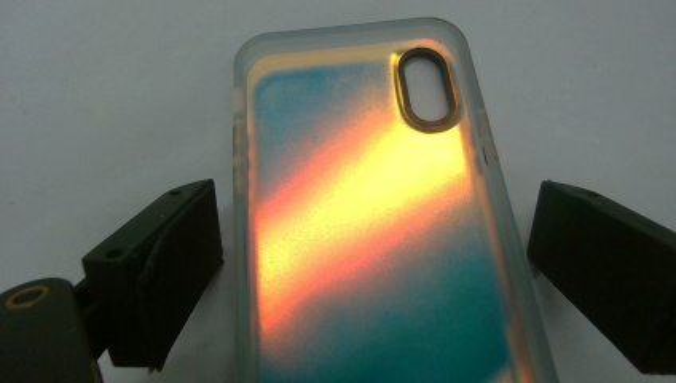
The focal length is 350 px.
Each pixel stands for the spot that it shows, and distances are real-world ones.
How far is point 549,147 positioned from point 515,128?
0.038ft

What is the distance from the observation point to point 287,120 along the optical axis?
11.2 centimetres

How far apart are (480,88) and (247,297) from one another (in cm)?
9.8

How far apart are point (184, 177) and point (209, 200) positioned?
1.10 inches

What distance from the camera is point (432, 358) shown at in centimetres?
8.8

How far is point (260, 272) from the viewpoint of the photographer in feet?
0.314

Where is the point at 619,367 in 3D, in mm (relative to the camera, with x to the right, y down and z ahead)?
(71, 44, 87)

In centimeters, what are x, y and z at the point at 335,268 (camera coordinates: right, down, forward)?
(-0.1, 2.1, 9.6)

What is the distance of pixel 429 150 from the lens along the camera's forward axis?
108mm

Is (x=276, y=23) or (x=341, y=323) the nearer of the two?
(x=341, y=323)

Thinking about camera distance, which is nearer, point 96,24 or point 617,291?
point 617,291

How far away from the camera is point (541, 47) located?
121 millimetres

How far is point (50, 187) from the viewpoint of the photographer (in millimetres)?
105

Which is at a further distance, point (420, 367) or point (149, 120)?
point (149, 120)

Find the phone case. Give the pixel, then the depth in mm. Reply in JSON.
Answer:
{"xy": [364, 208], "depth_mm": 102}

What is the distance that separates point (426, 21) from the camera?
12.6 centimetres

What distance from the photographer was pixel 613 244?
64mm

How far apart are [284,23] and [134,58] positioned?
54 mm
